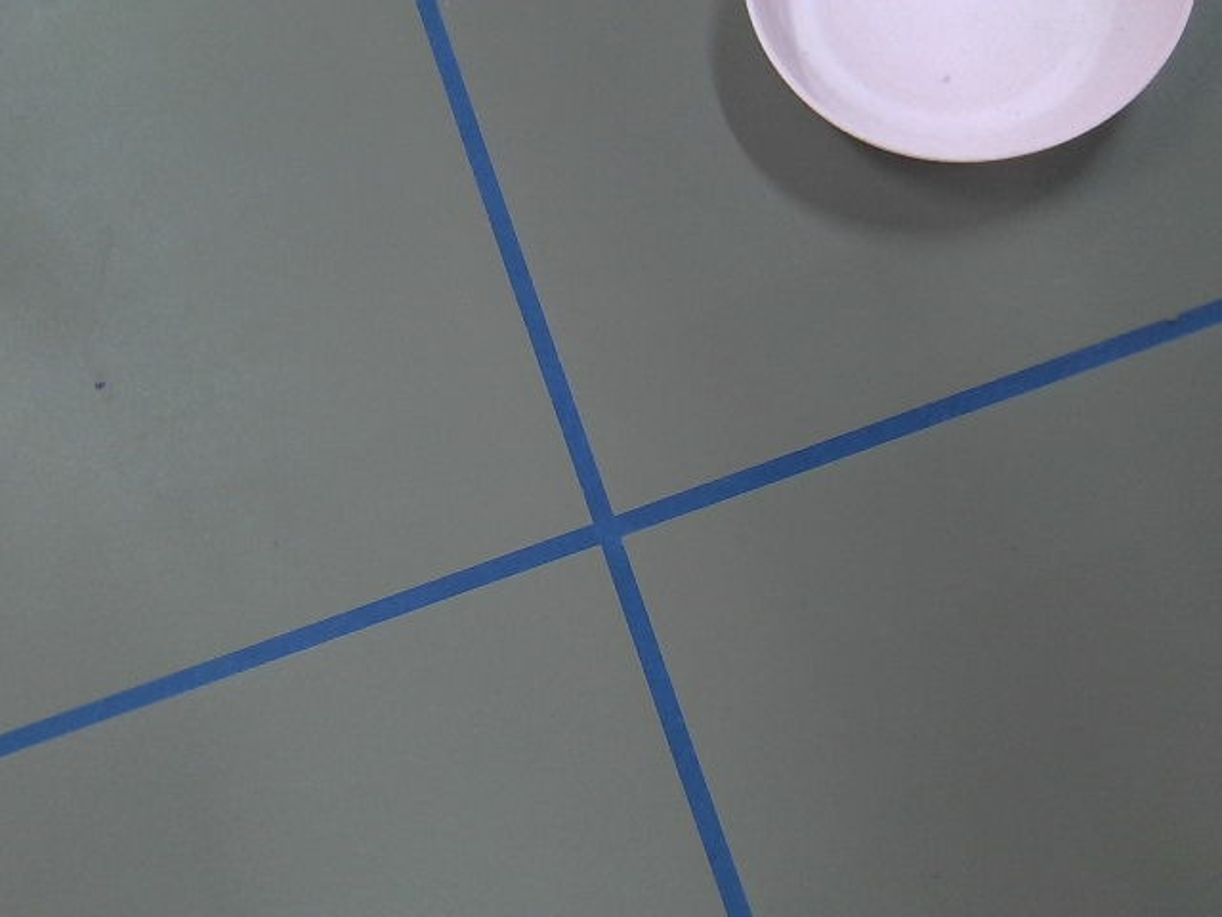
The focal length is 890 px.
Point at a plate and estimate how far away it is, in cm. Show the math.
Position in the image: (948, 81)
Opposite edges: (785, 81), (1150, 81)
Size in the image = 1150 - 785 = 365 px
Actual size: about 15.9 cm
Depth = focal length * actual size / size in the image = 890 * 15.9 / 365 = 38.8 cm
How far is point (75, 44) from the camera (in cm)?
46.3
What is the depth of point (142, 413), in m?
0.434
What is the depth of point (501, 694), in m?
0.401
